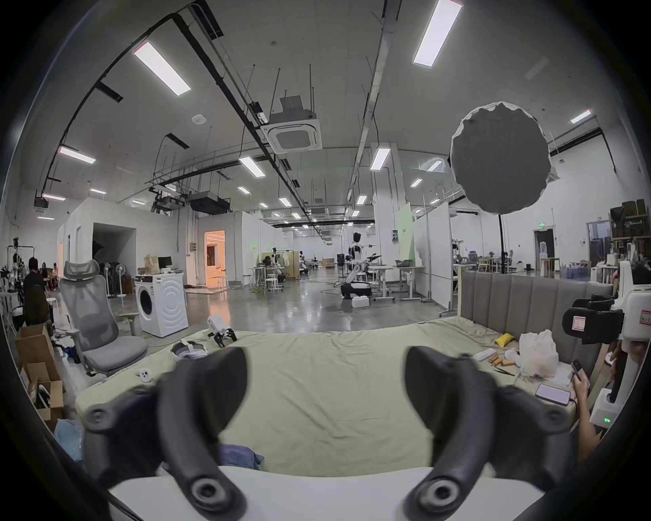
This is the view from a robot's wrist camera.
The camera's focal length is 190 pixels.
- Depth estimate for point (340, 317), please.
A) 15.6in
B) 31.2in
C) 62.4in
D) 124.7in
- D) 124.7in
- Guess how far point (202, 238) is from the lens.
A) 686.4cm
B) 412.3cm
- A) 686.4cm
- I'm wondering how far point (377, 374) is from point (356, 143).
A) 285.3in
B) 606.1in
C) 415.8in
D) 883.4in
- A) 285.3in
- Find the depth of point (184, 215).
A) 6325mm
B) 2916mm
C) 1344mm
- A) 6325mm
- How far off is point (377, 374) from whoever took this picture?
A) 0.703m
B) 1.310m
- A) 0.703m
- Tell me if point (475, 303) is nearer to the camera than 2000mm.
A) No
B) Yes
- B) Yes
